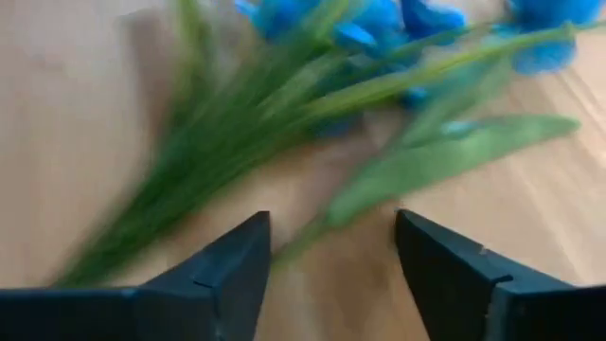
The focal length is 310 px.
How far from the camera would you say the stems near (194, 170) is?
4.4 inches
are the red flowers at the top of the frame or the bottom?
The flowers are at the top, but they're blue, not red.
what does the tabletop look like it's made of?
wood or a wood-look laminate
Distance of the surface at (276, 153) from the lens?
4.6 inches
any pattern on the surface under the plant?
Yes, it has faint wood-grain-like streaks in light brown tones.
